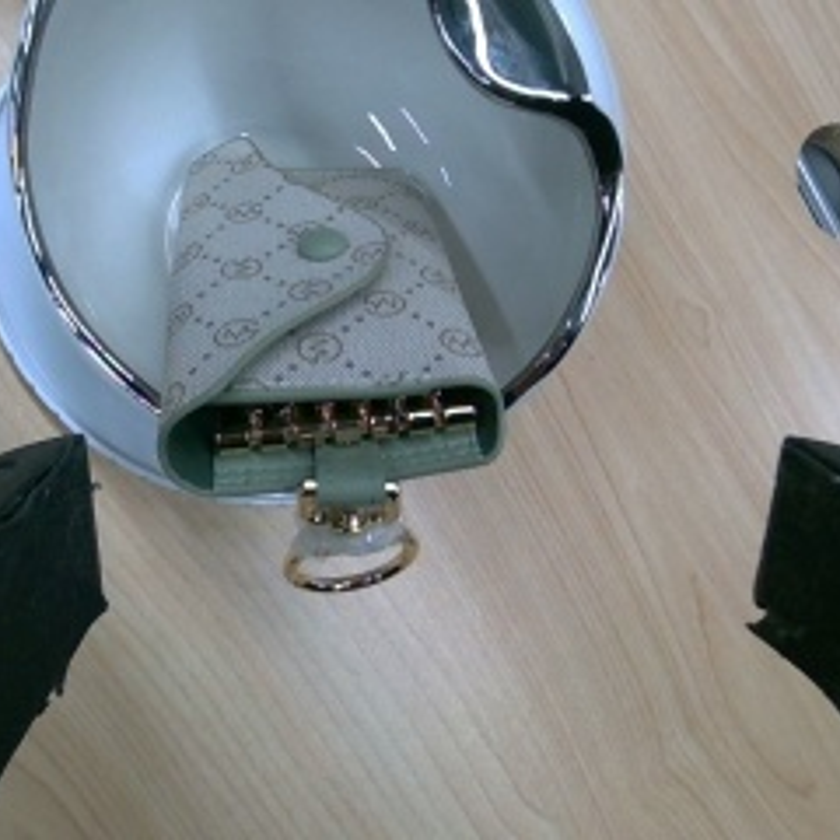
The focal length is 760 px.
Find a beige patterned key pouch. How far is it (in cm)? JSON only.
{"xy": [330, 390], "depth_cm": 13.5}
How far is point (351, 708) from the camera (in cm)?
24.1
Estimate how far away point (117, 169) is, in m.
0.19
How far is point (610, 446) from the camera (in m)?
0.27
